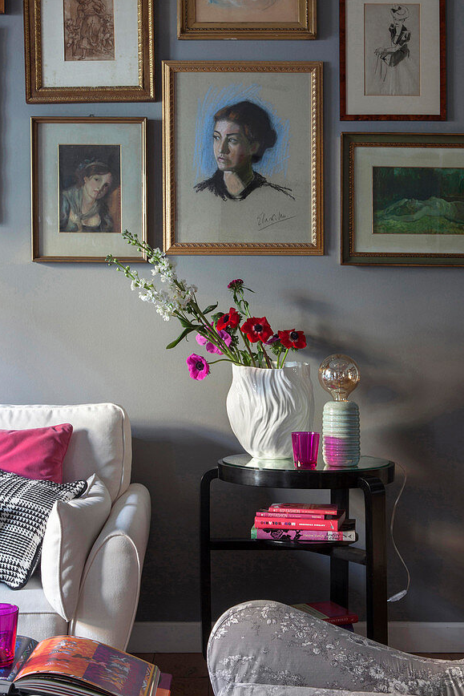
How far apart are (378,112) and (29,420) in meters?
1.62

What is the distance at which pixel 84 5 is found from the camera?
2.60 meters

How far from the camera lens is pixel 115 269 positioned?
261cm

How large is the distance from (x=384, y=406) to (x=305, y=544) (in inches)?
26.5

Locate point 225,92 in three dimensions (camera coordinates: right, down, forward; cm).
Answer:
(-2, -91, 259)

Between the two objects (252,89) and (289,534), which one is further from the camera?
(252,89)

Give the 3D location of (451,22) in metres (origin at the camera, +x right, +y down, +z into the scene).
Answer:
(0.78, -1.16, 2.59)

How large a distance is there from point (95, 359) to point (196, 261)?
508 mm

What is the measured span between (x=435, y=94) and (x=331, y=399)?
115cm

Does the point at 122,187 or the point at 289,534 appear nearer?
the point at 289,534

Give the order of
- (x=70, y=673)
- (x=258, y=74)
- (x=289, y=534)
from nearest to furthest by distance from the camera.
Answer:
(x=70, y=673), (x=289, y=534), (x=258, y=74)

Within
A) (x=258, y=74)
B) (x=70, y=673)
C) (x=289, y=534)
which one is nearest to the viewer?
(x=70, y=673)

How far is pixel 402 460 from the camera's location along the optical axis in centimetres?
257

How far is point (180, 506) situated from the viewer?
2.59m

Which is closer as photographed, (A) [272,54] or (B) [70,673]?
(B) [70,673]

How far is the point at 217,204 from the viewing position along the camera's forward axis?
258 cm

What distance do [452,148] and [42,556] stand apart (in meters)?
1.92

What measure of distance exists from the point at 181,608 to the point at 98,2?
2.17 meters

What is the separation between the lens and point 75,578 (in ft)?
5.86

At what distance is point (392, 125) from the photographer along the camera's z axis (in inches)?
102

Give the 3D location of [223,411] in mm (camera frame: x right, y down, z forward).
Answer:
(-32, 230, 2606)

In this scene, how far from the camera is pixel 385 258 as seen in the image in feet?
8.45

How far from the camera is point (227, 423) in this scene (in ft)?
8.55
